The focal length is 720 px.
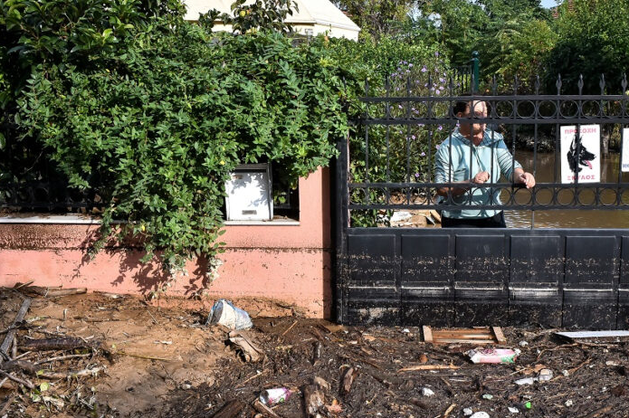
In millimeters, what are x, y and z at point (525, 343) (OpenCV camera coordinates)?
(1521, 969, 5151)

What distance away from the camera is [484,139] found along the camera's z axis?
545 centimetres

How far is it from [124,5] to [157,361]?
254 centimetres

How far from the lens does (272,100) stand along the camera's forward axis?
16.9ft

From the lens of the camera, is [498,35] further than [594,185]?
Yes

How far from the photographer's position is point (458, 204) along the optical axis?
17.3 ft

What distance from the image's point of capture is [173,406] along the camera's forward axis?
13.9 ft

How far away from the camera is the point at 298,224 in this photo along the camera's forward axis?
5404 mm

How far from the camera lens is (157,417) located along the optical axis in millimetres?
4089

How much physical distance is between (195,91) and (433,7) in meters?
26.8

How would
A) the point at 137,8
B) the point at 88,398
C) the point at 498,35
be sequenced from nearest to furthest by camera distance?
the point at 88,398, the point at 137,8, the point at 498,35

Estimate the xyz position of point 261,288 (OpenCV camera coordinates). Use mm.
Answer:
(-405, 604, 5538)

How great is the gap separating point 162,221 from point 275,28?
2.16m

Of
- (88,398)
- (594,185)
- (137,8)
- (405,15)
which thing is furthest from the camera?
(405,15)

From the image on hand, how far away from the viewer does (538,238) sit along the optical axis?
521 centimetres

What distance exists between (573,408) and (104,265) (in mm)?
3477

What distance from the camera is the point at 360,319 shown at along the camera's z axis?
18.0 feet

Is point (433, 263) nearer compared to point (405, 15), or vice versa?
point (433, 263)

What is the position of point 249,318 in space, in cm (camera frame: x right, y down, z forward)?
(-48, 81, 540)

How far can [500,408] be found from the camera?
421cm

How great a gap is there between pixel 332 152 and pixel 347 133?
0.57ft

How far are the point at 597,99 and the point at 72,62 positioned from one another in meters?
3.73

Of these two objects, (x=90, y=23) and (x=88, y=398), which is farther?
(x=90, y=23)
